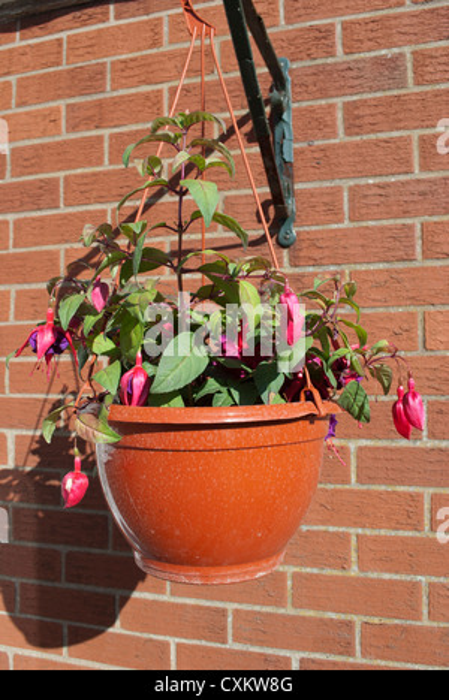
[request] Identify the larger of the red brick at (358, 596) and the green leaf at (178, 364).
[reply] The red brick.
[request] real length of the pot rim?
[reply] About 26.4 centimeters.
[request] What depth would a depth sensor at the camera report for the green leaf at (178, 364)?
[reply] About 95.3 centimeters.
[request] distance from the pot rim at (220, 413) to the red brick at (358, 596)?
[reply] About 55.4 centimeters.
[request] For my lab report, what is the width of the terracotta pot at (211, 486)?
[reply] About 25.3 centimeters.
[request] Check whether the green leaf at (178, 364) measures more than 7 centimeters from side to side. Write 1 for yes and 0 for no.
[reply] 0
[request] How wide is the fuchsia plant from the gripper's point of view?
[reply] About 46.8 centimeters.
